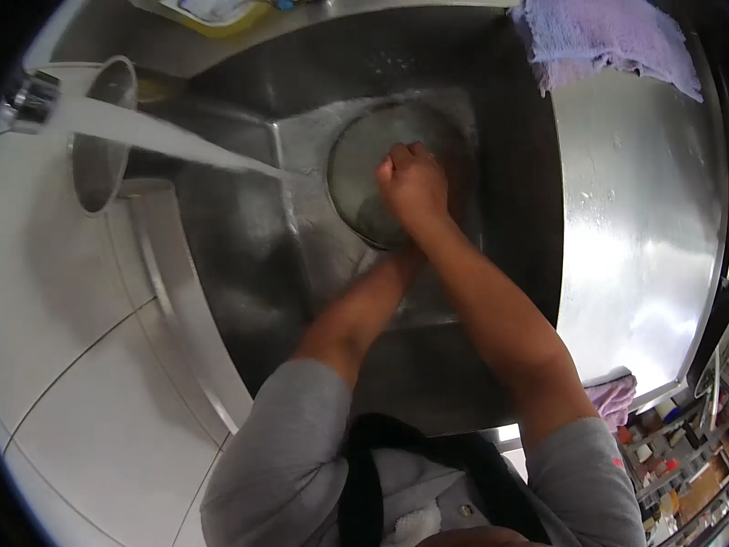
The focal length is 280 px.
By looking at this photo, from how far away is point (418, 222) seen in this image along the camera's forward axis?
12.55 inches

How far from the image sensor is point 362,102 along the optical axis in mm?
465

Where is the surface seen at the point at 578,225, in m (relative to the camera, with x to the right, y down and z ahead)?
(0.212, -0.050, 0.216)

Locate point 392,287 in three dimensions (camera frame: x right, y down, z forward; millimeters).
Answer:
(39, 19, 394)

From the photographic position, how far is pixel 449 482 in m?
0.171

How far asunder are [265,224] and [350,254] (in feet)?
0.727

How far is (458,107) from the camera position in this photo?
1.430 ft

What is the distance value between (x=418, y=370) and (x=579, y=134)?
0.567m

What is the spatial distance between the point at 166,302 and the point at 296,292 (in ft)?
0.942

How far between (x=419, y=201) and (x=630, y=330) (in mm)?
347

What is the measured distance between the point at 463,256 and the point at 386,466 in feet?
0.730

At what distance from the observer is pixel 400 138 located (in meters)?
0.473

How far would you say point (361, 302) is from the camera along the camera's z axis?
34.3 cm

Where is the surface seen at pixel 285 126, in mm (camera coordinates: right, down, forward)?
(-166, -295, 497)

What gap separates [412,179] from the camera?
316 mm

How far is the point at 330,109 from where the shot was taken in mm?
480

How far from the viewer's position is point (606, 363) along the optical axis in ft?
0.874
